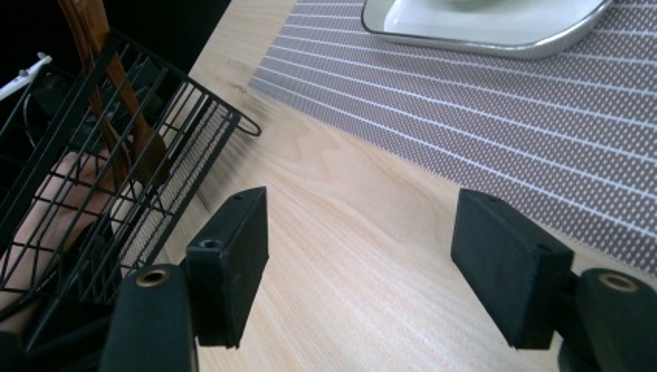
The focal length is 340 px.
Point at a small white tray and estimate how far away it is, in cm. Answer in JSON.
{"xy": [516, 28], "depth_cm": 17.4}
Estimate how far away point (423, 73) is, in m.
0.208
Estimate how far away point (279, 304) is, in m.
0.218
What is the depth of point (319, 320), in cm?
19.3
